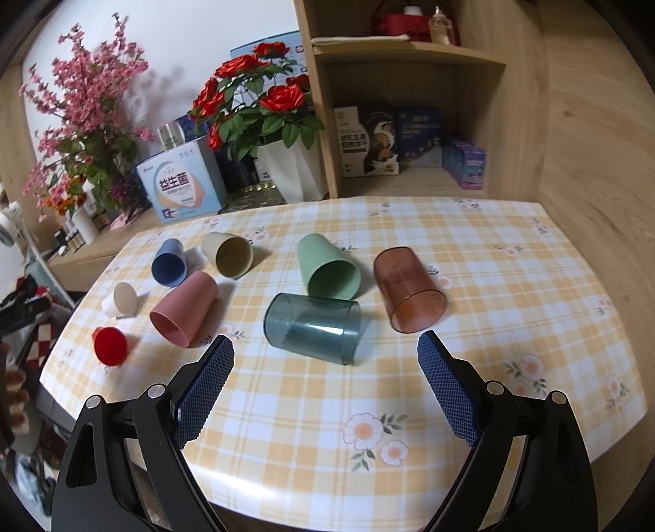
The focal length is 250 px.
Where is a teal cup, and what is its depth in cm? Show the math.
Position in the image: (317, 327)
Edge pixels: (307, 355), (317, 297)
Span in the image = √((317 - 307)² + (355 - 297)²) = 59 px
True span ≈ 6.2 cm
Depth = focal length · true span / span in the image = 250 · 6.2 / 59 = 26.3 cm
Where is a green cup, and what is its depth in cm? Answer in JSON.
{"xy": [319, 263], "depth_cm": 29.8}
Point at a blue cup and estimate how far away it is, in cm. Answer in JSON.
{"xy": [169, 264], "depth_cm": 43.2}
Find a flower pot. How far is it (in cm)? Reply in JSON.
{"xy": [294, 169], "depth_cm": 53.9}
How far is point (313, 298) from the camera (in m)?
0.270
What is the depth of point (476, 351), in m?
0.246
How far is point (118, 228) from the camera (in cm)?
89.6
